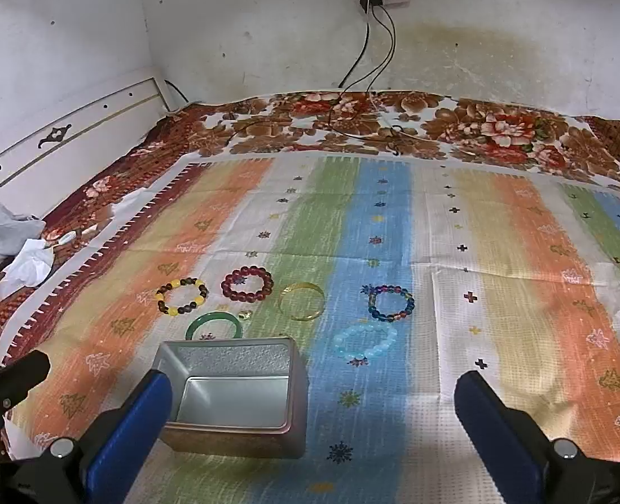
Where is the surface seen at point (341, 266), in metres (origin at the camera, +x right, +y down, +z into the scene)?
(0.046, 0.021, 0.509)

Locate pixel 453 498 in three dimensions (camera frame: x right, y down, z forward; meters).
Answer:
(0.098, 0.166, 0.177)

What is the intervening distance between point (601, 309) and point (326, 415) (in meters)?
0.430

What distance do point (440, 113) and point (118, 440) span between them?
115.2 centimetres

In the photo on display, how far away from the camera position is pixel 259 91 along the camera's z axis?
128.1 cm

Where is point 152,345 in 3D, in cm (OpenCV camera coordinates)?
(-20.7, 11.9, 40.9)

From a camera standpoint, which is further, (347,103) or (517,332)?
(347,103)

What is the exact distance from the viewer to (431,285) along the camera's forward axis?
0.457 metres

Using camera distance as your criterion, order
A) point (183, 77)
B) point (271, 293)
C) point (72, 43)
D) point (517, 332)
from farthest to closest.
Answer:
point (183, 77)
point (72, 43)
point (271, 293)
point (517, 332)

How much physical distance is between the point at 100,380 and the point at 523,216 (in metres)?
0.759

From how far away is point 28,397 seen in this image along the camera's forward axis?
321 mm

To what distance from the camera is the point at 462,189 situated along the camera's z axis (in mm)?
683

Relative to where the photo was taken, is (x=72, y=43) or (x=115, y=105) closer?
(x=72, y=43)

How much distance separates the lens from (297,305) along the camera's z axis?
45.5 centimetres

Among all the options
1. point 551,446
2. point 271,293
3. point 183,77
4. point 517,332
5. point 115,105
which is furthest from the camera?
point 183,77

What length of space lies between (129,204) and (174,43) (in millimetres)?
908

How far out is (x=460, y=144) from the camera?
2.949 ft

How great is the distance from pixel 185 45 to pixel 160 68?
0.549 ft

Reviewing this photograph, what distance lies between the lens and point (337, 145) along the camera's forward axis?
36.71 inches

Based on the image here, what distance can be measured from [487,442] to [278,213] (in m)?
0.598

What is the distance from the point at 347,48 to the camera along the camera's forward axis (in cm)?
109.0

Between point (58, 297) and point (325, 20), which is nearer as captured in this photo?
point (58, 297)

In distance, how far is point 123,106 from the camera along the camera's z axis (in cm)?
113.4
